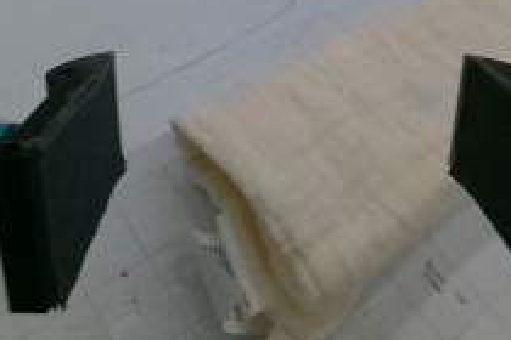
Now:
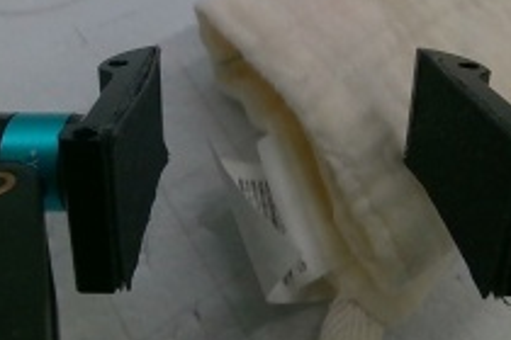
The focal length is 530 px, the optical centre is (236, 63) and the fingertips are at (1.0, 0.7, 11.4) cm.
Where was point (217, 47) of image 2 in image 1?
[187, 148]
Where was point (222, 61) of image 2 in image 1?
[190, 159]
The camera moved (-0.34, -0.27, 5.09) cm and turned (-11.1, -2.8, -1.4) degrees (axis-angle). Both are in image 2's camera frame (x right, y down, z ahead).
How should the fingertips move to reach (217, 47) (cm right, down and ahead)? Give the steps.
Match in image 1: (187, 148)
Lens distortion: small
Without the rotation = (187, 148) rotated by (11.1, 2.8, 1.4) degrees = (213, 44)
Disparity in x = 213 − 217 = -4 px, too small to triangulate
Depth ≈ 12.1 cm
Right of the camera = (x − centre x) × depth ÷ focal length = (217 − 236) × 12.1 ÷ 530 = -0.4 cm
Down from the camera = (y − centre y) × depth ÷ focal length = (47 − 63) × 12.1 ÷ 530 = -0.4 cm
Offset = (right, down, depth) − fingertips = (-0.4, -0.4, 12.1) − (1.0, 0.7, 11.4) = (-1.4, -1.1, 0.7) cm
Between the fingers? maybe
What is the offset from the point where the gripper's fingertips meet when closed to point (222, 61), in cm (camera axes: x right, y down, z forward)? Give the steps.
Match in image 1: (190, 159)
Lens distortion: small
Without the rotation = (190, 159) rotated by (11.1, 2.8, 1.4) degrees = (216, 54)
Disparity in y = 54 − 61 = -7 px, too small to triangulate
Depth ≈ 12.1 cm
Right of the camera = (x − centre x) × depth ÷ focal length = (222 − 236) × 12.1 ÷ 530 = -0.3 cm
Down from the camera = (y − centre y) × depth ÷ focal length = (61 − 63) × 12.1 ÷ 530 = 0.0 cm
Offset = (right, down, depth) − fingertips = (-0.3, 0.0, 12.1) − (1.0, 0.7, 11.4) = (-1.3, -0.7, 0.7) cm
Between the fingers? maybe
